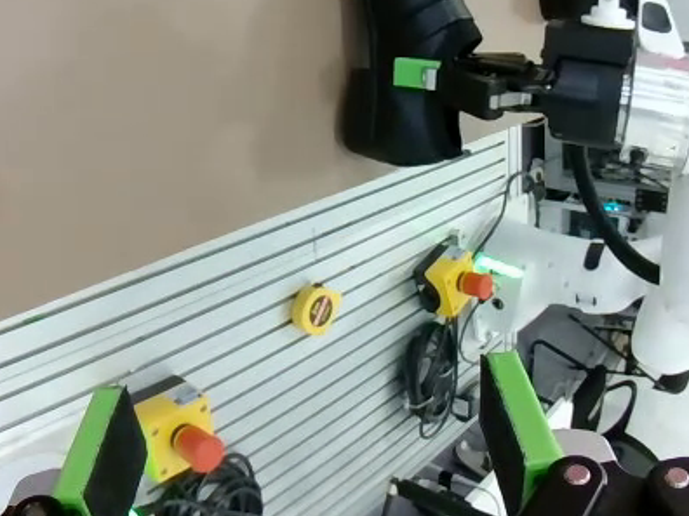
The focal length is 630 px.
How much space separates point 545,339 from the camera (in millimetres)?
3361

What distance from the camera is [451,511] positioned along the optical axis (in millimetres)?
742

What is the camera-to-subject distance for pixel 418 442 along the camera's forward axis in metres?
1.056

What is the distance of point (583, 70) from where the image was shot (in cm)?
41.1

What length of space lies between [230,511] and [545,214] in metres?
2.501

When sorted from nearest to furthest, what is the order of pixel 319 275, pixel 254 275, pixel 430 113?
pixel 430 113, pixel 254 275, pixel 319 275

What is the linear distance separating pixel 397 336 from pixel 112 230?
0.602 m

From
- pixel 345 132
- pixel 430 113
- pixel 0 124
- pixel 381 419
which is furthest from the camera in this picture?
pixel 381 419

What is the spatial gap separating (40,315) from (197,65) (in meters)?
0.270

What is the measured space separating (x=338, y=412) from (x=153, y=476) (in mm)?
336

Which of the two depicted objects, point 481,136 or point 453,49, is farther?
point 481,136

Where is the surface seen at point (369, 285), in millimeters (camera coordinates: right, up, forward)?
(35, -38, 861)

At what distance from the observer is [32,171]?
13.79 inches

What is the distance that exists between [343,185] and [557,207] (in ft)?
8.254

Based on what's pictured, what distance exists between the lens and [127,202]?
1.336 feet

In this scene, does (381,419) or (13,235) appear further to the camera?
(381,419)

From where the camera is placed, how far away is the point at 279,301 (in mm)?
738

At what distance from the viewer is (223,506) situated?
0.706 meters

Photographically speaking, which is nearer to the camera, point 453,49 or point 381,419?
point 453,49

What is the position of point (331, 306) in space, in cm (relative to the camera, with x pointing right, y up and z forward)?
(-1.6, -6.0, 77.3)

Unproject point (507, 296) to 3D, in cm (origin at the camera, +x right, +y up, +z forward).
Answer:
(26.8, -6.5, 102.0)

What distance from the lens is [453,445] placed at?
1.125m

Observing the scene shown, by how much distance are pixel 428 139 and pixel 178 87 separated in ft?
0.694
